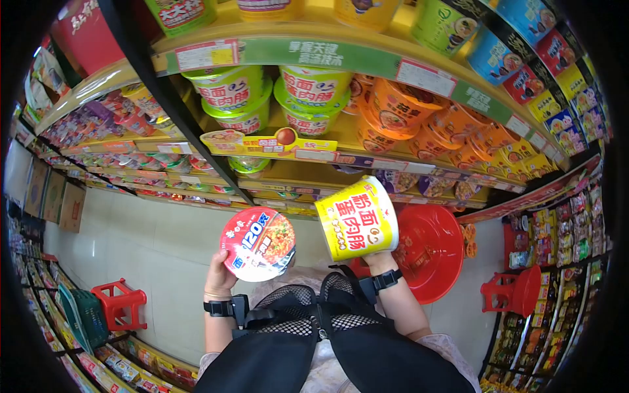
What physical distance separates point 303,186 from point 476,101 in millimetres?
574

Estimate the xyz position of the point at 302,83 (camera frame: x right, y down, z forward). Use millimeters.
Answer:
(-13, -155, 269)

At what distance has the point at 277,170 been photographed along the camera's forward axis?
2.242ft

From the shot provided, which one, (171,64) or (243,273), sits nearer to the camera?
(171,64)

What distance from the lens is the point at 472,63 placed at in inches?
7.46

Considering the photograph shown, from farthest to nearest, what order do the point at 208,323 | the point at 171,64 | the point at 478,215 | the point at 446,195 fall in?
1. the point at 478,215
2. the point at 446,195
3. the point at 208,323
4. the point at 171,64

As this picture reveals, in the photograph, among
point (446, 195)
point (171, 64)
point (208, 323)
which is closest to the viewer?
point (171, 64)

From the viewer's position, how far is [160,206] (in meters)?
1.36

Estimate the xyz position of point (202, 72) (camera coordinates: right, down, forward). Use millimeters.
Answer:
(-153, -162, 216)

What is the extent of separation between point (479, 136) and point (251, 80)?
0.49 meters

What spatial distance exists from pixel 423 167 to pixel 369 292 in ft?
1.09

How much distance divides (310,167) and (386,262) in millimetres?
396

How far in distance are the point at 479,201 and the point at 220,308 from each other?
3.702ft

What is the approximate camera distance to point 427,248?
0.97 meters

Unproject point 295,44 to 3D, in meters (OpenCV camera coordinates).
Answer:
(-0.018, -0.163, 0.184)

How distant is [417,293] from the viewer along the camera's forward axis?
83.6 cm

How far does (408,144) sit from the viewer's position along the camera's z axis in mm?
444

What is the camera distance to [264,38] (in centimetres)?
17.8

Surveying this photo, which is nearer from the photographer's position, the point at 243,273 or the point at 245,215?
the point at 243,273

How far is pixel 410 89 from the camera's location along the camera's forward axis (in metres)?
0.24

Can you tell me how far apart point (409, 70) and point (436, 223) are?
107.4cm

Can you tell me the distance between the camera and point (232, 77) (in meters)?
0.24
